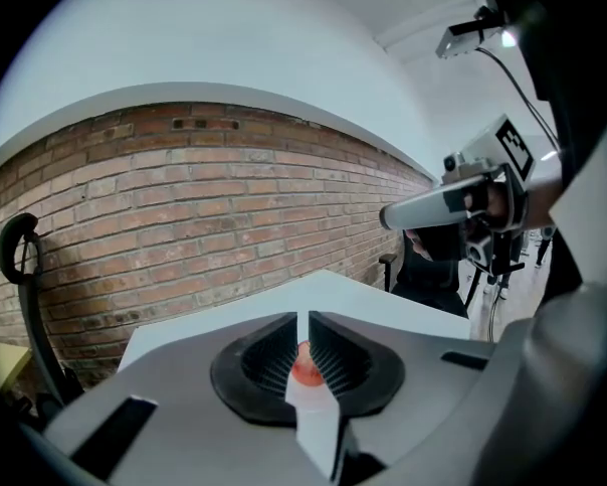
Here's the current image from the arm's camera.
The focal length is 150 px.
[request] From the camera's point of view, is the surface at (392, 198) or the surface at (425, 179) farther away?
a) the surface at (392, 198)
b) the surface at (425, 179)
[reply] b)
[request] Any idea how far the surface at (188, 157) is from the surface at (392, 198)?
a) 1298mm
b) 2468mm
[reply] a)
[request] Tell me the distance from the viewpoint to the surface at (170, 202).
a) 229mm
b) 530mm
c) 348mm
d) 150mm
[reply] c)
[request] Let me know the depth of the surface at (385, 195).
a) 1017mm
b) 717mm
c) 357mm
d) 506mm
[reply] a)
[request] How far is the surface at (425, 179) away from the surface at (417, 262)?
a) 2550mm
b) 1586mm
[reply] b)
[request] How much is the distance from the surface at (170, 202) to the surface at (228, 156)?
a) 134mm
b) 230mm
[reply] b)
